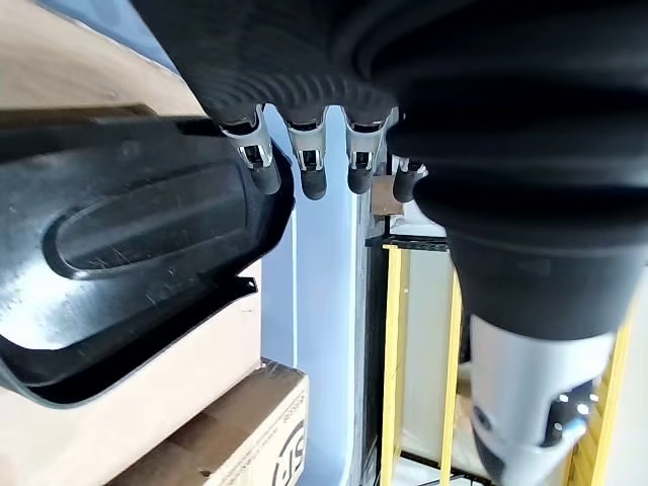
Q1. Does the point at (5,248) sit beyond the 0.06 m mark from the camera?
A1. Yes.

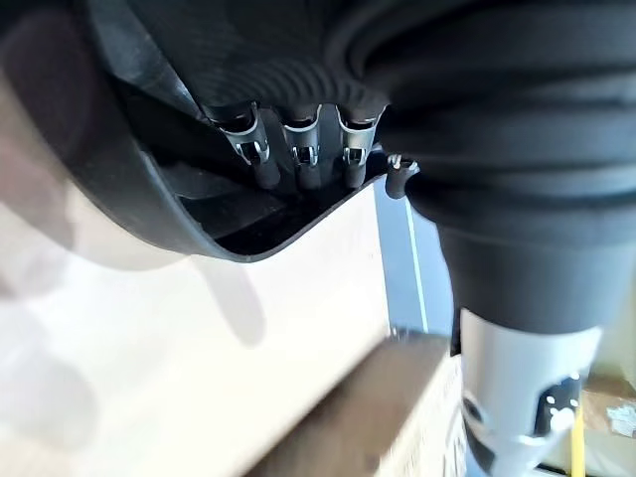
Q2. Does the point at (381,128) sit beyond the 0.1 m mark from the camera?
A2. No.

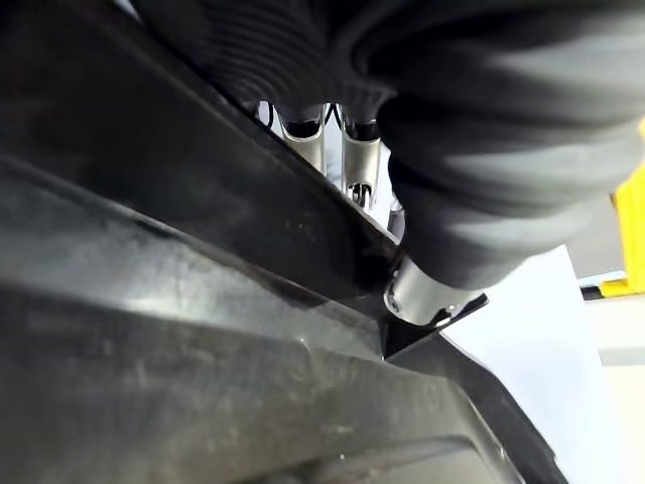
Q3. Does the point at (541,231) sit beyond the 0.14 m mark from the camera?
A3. No.

